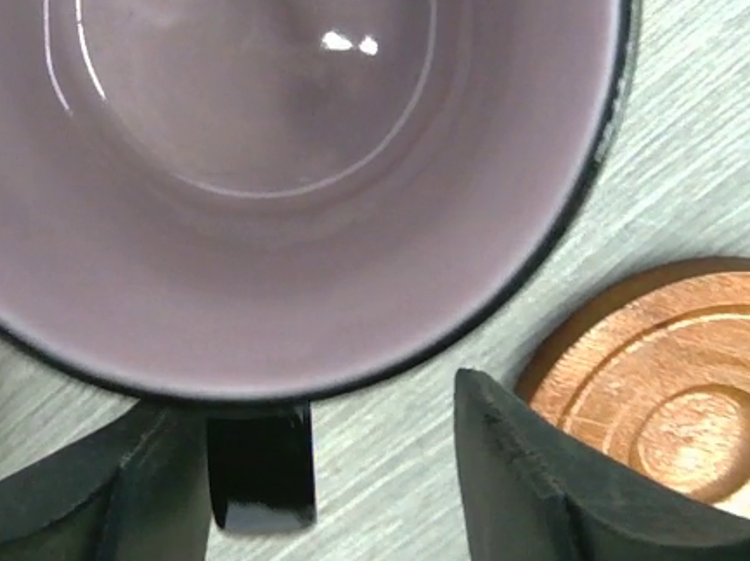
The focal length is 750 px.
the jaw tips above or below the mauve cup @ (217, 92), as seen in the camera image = below
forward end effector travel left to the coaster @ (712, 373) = 1 inch
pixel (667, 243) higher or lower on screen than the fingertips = higher
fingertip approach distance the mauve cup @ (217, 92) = 2 inches
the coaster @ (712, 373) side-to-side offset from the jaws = 4 inches to the right
